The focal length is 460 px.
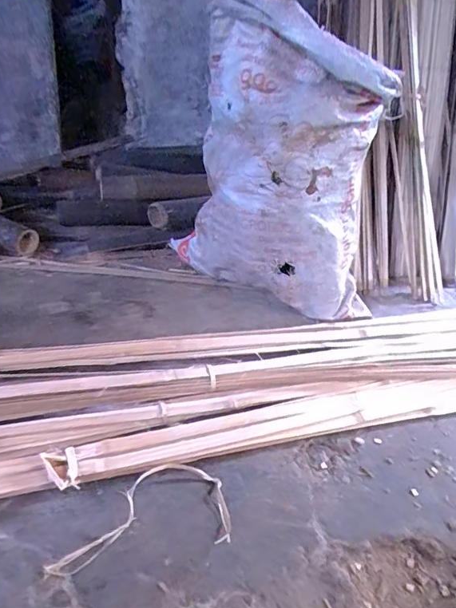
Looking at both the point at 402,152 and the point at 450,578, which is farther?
the point at 402,152

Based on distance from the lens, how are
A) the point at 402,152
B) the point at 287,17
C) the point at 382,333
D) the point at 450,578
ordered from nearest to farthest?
the point at 450,578 < the point at 287,17 < the point at 382,333 < the point at 402,152

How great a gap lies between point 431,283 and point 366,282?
0.194 m

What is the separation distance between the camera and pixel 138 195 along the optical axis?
5.069ft

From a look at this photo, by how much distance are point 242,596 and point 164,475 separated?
0.193m

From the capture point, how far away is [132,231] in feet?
4.419

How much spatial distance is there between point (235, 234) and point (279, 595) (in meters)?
0.698

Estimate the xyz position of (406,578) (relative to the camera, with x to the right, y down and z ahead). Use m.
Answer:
(0.244, 0.376, 0.633)

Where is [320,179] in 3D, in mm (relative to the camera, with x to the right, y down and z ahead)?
(189, -255, 923)

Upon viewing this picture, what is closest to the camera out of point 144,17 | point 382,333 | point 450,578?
point 450,578

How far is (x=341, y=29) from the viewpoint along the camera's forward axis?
1.115 metres

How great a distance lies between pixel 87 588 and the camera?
56.6 centimetres

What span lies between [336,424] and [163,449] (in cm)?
31.1

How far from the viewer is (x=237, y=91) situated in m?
0.929

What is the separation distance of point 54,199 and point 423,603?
1394 mm

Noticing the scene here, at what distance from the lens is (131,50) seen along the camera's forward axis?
57.38 inches

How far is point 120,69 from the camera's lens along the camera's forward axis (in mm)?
1372

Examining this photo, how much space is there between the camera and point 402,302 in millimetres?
1247

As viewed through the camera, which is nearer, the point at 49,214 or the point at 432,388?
the point at 432,388

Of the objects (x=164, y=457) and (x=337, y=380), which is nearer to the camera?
(x=164, y=457)

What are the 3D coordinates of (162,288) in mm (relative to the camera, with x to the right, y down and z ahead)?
(-172, -41, 1202)

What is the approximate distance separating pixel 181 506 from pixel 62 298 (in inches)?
24.83

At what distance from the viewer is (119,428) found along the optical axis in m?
0.753
